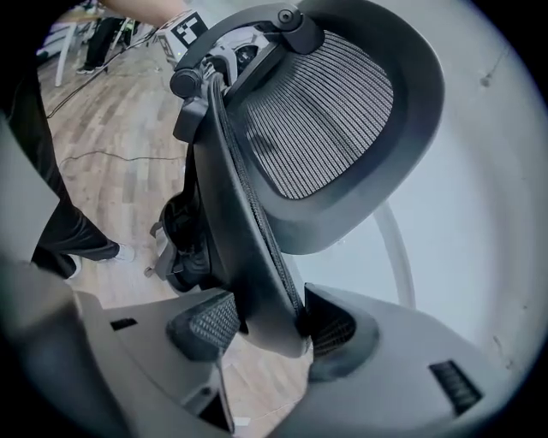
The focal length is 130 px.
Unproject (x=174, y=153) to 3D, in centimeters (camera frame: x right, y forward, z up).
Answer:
(-102.1, 103.9, 66.5)

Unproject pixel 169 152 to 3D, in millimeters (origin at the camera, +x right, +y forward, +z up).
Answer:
(-1049, 992, 658)

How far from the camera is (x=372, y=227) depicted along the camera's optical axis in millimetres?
1085

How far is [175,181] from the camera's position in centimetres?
97.0

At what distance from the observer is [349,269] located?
3.968 feet

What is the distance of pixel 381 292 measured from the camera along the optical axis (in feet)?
3.40

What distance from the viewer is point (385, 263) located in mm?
1017

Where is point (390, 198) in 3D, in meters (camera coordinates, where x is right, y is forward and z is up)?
(1.049, 0.932, 0.180)

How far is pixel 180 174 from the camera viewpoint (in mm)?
1035

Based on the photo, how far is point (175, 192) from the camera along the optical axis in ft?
3.09

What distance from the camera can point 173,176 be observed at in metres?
0.97

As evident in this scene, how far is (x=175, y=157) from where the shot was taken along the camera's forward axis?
1042 mm
